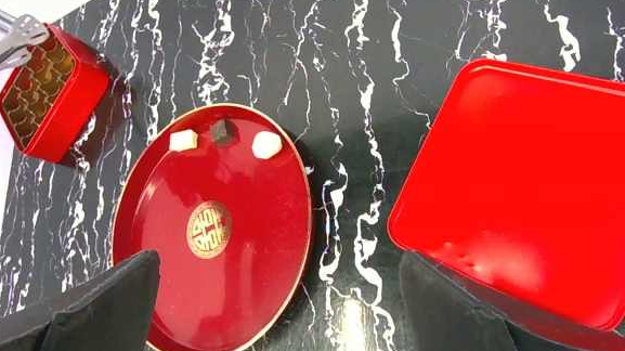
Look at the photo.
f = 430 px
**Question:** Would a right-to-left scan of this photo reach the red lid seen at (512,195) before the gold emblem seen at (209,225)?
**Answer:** yes

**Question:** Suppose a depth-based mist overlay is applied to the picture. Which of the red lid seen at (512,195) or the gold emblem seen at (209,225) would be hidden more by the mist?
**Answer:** the gold emblem

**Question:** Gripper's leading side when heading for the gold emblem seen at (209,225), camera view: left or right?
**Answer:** left

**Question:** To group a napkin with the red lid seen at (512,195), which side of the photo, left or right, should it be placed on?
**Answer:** right

